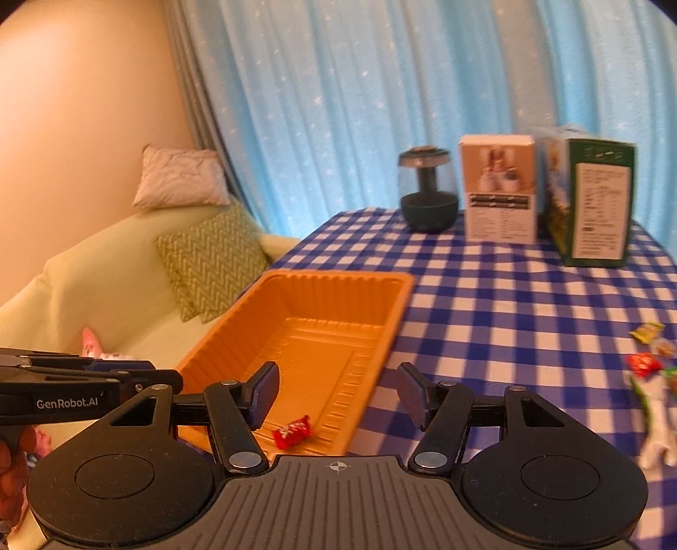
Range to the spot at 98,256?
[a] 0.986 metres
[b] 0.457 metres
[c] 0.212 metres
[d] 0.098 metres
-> [a] 0.986 metres
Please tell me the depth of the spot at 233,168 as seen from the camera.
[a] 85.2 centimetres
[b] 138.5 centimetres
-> [b] 138.5 centimetres
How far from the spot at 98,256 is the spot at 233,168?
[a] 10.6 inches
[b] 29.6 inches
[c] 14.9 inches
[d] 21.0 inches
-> [b] 29.6 inches
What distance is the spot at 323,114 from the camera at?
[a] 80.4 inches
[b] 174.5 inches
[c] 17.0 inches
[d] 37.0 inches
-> [d] 37.0 inches
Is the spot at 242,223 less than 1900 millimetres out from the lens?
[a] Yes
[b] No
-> [a] Yes
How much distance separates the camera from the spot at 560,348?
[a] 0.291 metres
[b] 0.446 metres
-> [a] 0.291 metres
